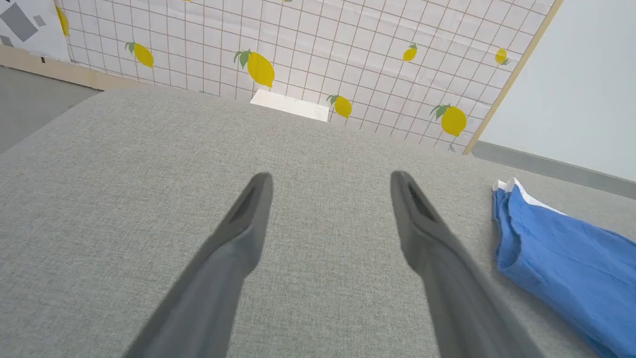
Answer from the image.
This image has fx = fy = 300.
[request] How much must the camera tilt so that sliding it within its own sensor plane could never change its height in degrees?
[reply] 50
